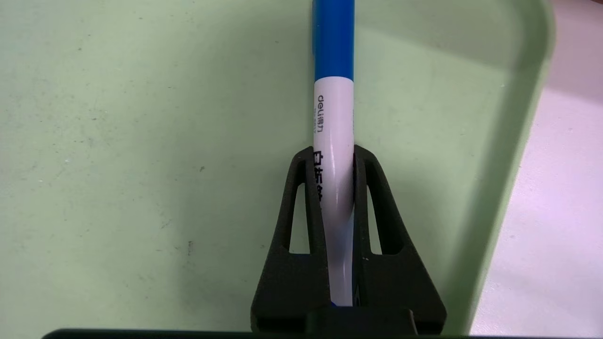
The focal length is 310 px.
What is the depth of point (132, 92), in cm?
13.6
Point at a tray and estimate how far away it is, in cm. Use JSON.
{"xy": [156, 88], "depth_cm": 13.6}
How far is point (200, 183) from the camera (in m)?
0.13
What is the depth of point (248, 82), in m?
0.14
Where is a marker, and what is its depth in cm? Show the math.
Pixel: (333, 137)
Edges: (314, 152), (353, 153)
Span in pixels = √((353 - 314)² + (153 - 152)²) = 39 px
Physical span ≈ 1.5 cm
Depth = focal length · physical span / span in pixels = 310 · 1.5 / 39 = 11.9 cm
